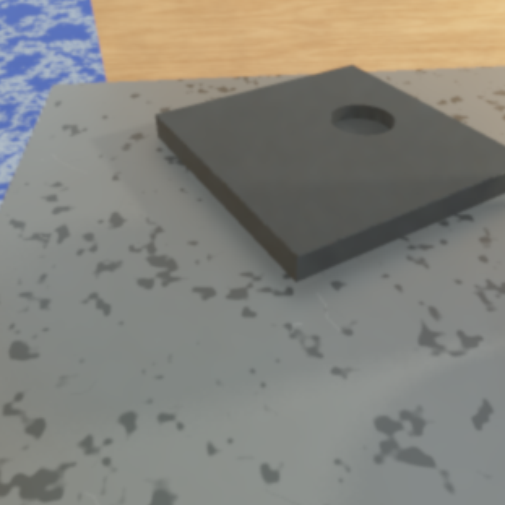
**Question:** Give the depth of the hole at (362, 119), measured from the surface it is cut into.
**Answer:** Approx. 0.8 centimetres.

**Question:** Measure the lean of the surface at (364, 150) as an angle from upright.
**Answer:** Approx. 90 deg.

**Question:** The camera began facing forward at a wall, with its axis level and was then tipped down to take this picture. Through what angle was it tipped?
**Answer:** Approx. 40 deg.

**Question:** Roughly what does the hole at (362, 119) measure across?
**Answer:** Approx. 3.2 centimetres.

